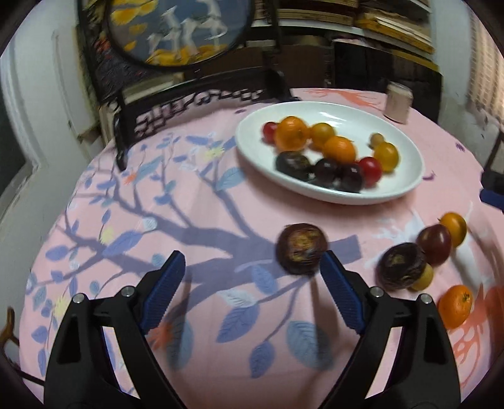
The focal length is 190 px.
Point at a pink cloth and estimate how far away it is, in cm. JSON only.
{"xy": [256, 335], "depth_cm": 10.6}
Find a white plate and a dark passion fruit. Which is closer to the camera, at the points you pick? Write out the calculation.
White plate: pixel (354, 124), depth: about 28.8 cm
Dark passion fruit: pixel (301, 244), depth: about 13.2 cm
Compare the depths: 13.2 < 28.8
Closer: dark passion fruit
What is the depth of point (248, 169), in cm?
22.5
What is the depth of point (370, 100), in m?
0.435
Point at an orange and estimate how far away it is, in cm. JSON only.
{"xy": [340, 149], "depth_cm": 18.0}
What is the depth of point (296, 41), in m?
0.845
